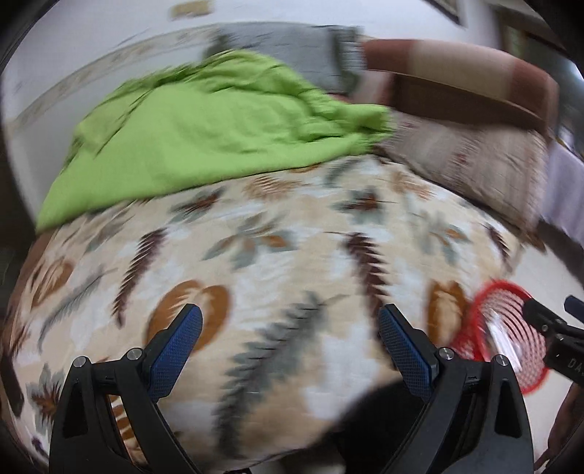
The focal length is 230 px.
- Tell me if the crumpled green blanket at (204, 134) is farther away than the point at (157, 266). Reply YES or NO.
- YES
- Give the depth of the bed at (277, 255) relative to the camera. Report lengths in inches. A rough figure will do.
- about 14 inches
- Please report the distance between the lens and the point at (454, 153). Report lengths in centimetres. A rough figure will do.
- about 51 centimetres
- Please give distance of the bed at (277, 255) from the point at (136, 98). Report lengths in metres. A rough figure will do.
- about 0.69 metres
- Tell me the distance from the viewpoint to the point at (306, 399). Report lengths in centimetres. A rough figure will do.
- about 19 centimetres
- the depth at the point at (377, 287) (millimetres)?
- about 288 millimetres
